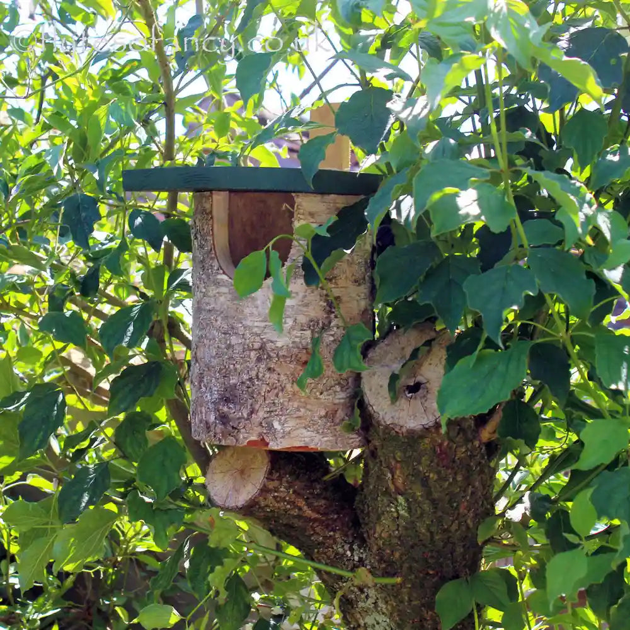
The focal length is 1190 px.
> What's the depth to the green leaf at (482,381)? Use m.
It's about 0.842 metres away.
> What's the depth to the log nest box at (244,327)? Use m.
It's about 1.067 metres away.
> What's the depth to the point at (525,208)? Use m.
It's about 0.950 metres away.
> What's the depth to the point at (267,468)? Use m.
It's about 1.099 metres away.
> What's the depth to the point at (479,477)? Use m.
It's about 1.074 metres away.
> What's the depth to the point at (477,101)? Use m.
It's about 0.975 metres away.
